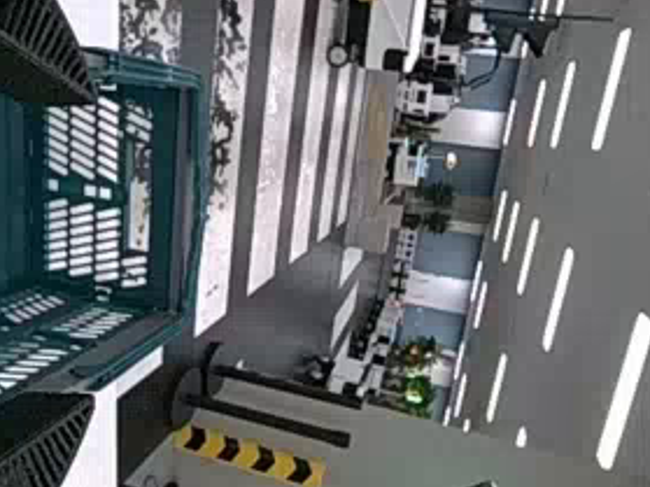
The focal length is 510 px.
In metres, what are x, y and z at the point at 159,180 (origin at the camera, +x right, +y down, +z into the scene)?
(-0.126, -0.048, 0.377)

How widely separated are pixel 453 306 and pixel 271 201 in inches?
486.84

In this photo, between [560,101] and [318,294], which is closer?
[318,294]

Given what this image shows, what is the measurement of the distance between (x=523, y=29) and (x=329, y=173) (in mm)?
2735

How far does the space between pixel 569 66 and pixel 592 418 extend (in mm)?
5742

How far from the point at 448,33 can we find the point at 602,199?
4928mm

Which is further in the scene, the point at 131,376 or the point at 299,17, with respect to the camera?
the point at 299,17

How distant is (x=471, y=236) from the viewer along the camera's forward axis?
14.528 metres

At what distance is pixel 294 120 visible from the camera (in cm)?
362.1

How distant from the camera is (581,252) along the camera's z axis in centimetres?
566.2

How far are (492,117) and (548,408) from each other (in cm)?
973.4

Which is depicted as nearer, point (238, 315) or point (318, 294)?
point (238, 315)

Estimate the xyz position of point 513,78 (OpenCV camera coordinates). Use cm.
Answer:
(484.5, -428.5, 1349.1)

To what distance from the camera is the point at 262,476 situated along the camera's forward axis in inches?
98.30

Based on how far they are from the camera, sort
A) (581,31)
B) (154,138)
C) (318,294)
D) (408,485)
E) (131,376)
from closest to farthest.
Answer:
1. (154,138)
2. (131,376)
3. (408,485)
4. (318,294)
5. (581,31)

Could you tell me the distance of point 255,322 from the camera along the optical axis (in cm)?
359.3

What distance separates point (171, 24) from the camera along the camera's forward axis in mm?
1879

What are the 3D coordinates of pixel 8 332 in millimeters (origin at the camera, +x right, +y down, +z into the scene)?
(-224, 63, 338)

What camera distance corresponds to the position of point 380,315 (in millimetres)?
12167

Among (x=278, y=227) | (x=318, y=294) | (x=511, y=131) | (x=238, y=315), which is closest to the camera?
(x=238, y=315)

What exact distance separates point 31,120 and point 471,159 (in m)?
14.430

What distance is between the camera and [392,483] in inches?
97.52

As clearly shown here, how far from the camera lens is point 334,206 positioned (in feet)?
18.155
